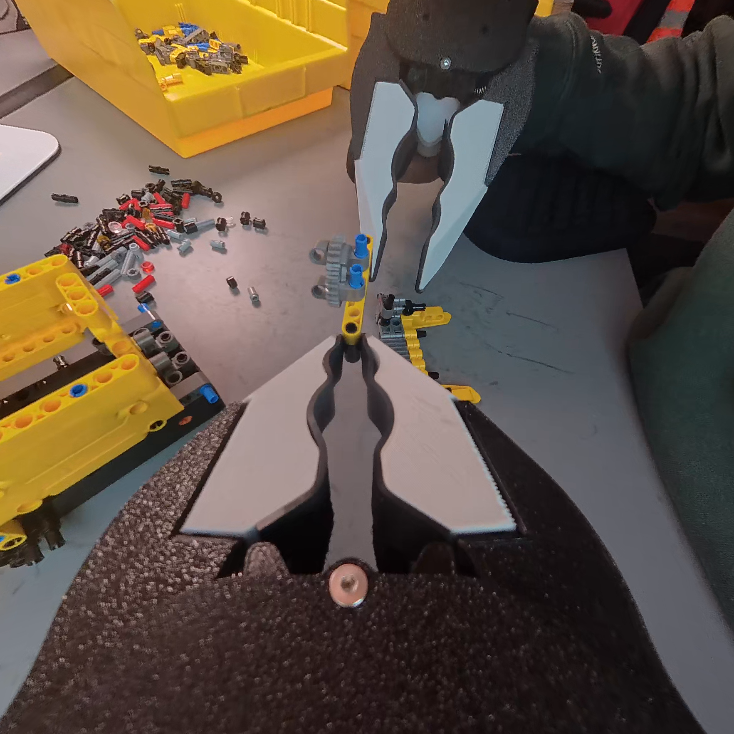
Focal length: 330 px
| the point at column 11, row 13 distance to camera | 15.3in |
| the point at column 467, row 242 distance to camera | 11.2in |
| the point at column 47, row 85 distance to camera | 13.6in |
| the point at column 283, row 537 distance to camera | 2.6in |
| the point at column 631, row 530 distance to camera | 6.9in |
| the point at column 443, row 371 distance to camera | 8.4in |
